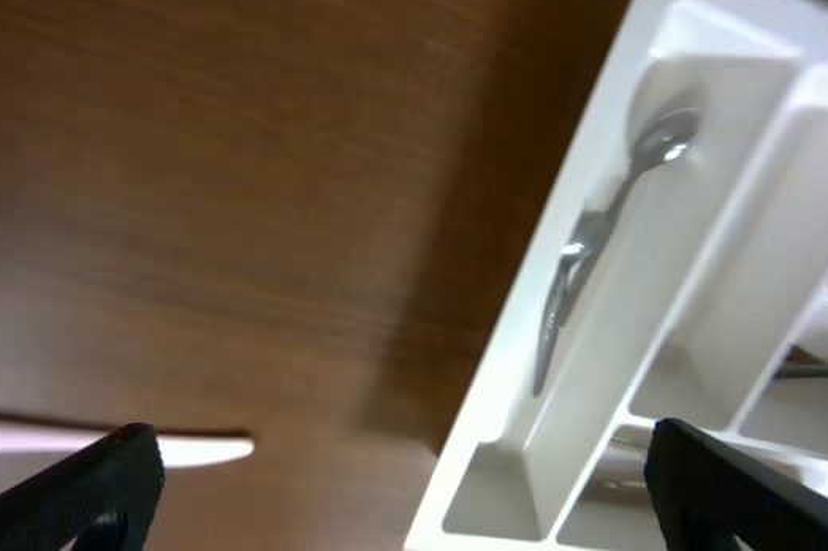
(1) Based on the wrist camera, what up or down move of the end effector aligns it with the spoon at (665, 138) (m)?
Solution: Up 0.015 meters
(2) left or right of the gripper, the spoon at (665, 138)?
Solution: Right
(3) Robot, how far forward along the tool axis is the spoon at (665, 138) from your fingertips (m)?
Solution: ~0.198 meters
